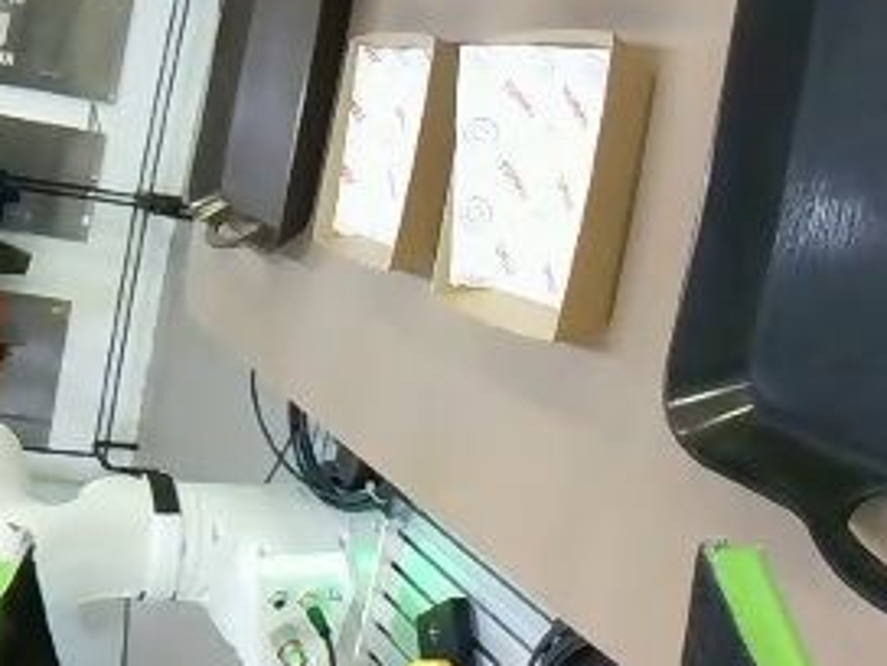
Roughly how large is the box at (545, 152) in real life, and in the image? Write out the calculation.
Physical span ≈ 15.0 cm
Endpoints: (523, 334), (561, 32)
Apparent span = sqrt((561 - 523)^2 + (334 - 32)^2) = 304 px
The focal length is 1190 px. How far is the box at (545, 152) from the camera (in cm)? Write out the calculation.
Distance = focal length * physical span / apparent span = 1190 * 15.0 / 304 = 58.7 cm
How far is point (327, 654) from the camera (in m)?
1.015
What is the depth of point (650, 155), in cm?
53.0
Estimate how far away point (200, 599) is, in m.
1.041
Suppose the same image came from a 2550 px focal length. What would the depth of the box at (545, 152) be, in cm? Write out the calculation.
Distance = focal length * physical span / apparent span = 2550 * 15.0 / 304 = 125.8 cm
